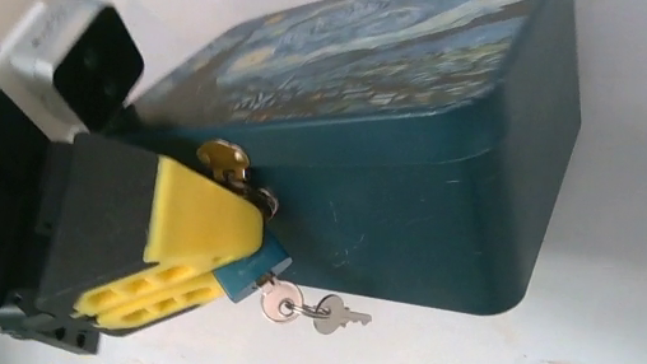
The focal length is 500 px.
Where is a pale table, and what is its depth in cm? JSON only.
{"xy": [573, 304], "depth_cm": 20.5}
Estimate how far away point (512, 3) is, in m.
0.147
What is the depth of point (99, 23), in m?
0.192
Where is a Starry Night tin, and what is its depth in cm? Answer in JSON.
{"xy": [408, 138], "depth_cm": 12.4}
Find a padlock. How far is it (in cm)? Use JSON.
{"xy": [256, 274], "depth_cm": 16.5}
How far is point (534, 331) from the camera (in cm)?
21.1
